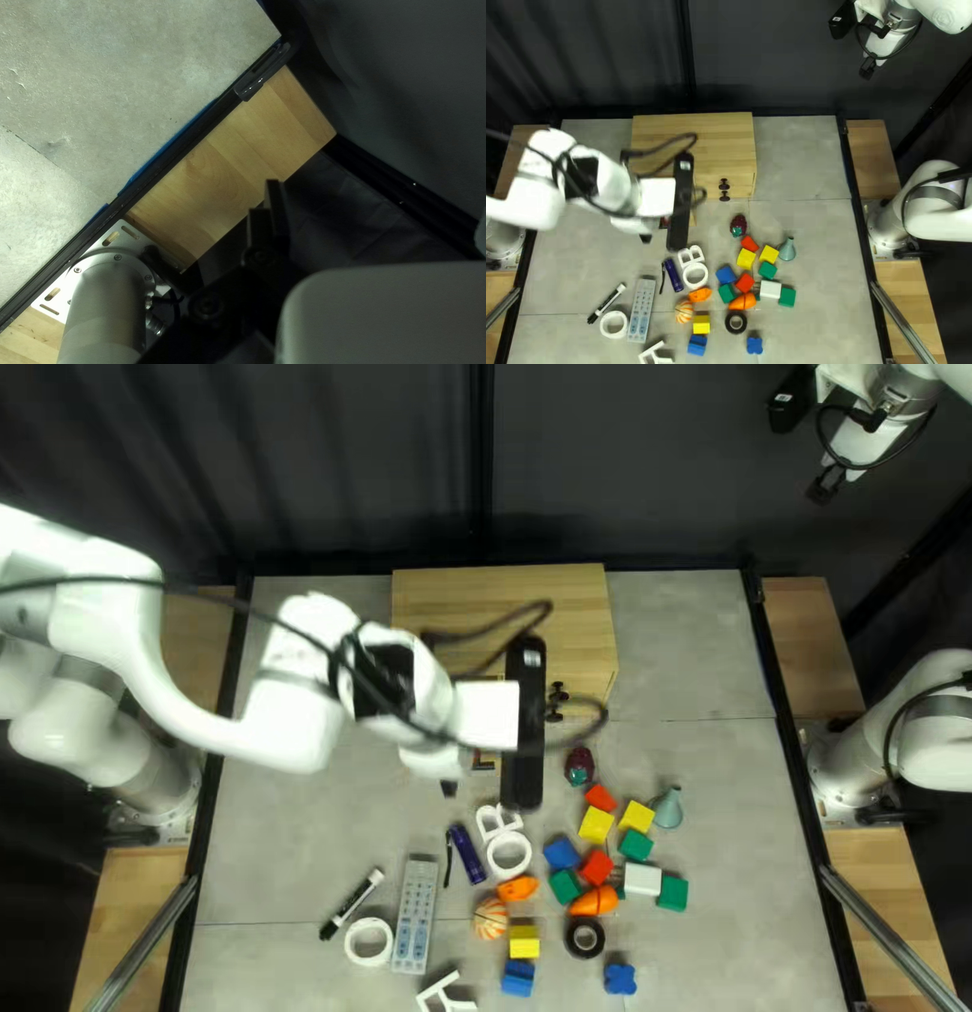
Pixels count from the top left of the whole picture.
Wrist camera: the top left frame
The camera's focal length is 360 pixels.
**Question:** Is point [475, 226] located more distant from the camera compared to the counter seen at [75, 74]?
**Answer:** yes

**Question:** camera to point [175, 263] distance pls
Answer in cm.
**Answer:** Depth: 53.3 cm.

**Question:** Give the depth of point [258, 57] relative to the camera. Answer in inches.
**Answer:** Maybe 17.4 in.

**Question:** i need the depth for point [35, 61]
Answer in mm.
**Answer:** About 383 mm from the camera.

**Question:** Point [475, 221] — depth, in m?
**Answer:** It's roughly 0.517 m from the lens.

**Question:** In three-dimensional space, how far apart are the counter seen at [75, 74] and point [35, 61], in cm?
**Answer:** roughly 4.0 cm

